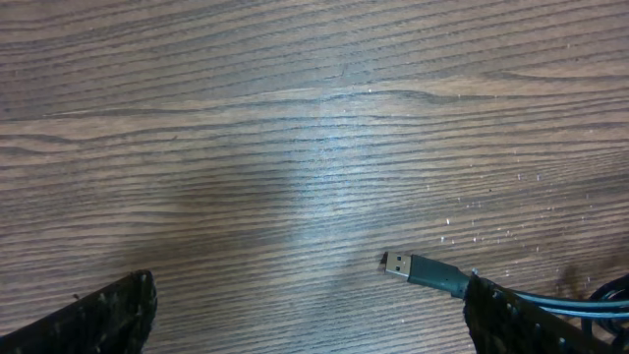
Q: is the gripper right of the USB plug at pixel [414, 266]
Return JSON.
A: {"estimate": false}
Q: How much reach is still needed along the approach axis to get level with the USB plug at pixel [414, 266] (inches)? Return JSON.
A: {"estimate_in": 2.4}
